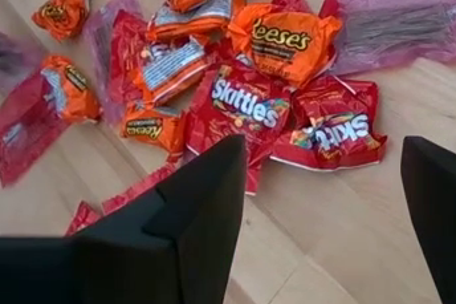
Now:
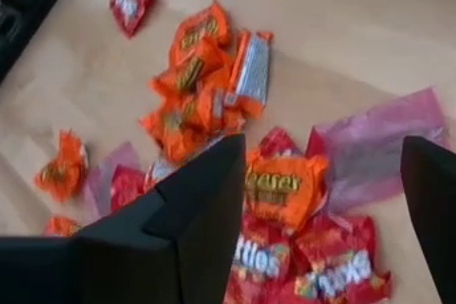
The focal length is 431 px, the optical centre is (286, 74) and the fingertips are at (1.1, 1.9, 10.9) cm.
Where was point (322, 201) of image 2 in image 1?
[329, 63]
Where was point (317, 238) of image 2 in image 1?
[319, 96]
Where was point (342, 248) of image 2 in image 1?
[343, 110]
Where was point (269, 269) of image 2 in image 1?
[267, 120]
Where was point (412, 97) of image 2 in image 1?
out of view
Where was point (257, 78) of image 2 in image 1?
out of view
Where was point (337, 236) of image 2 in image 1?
[339, 98]
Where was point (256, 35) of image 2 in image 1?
out of view
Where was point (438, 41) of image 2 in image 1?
out of view
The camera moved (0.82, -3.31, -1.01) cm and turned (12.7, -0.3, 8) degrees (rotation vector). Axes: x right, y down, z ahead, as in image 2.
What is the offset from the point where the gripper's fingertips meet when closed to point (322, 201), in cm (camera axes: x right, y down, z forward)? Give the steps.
Match in image 1: (329, 63)
Lens distortion: small
Without the rotation = (329, 63) rotated by (-12.7, 0.3, -8) degrees = (337, 153)
Parallax in y = 153 - 201 = -48 px
Pixels from centre = 153 - 74 = 79 px
Depth = (focal length * move down - pixels from centre * move ahead) / parallax = (431 * (-3.31) - 79 * (-1.01)) / (-48) = (-1426.61 - (-79.79)) / (-48) = -1346.82 / (-48) = 28.1 cm
Right of the camera = (x - centre x) * depth / focal length = (322 - 286) * 28.1 / 431 = 2.3 cm
Down from the camera = (y - centre y) * depth / focal length = (201 - 74) * 28.1 / 431 = 8.3 cm
Offset = (right, down, depth) - fingertips = (2.3, 8.3, 28.1) - (1.1, 1.9, 10.9) = (1.2, 6.4, 17.2) cm
Would the fingertips close on that exact spot? no
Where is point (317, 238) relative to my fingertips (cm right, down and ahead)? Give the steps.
Match in image 1: (319, 96)
Lens distortion: small
Without the rotation = (319, 96) rotated by (-12.7, 0.3, -8) degrees = (332, 189)
Parallax in y = 189 - 238 = -49 px
Pixels from centre = 189 - 74 = 115 px
Depth = (focal length * move down - pixels from centre * move ahead) / parallax = (431 * (-3.31) - 115 * (-1.01)) / (-49) = (-1426.61 - (-116.15)) / (-49) = -1310.46 / (-49) = 26.7 cm
Right of the camera = (x - centre x) * depth / focal length = (317 - 286) * 26.7 / 431 = 1.9 cm
Down from the camera = (y - centre y) * depth / focal length = (238 - 74) * 26.7 / 431 = 10.2 cm
Offset = (right, down, depth) - fingertips = (1.9, 10.2, 26.7) - (1.1, 1.9, 10.9) = (0.8, 8.3, 15.8) cm
Would the fingertips close on that exact spot? no
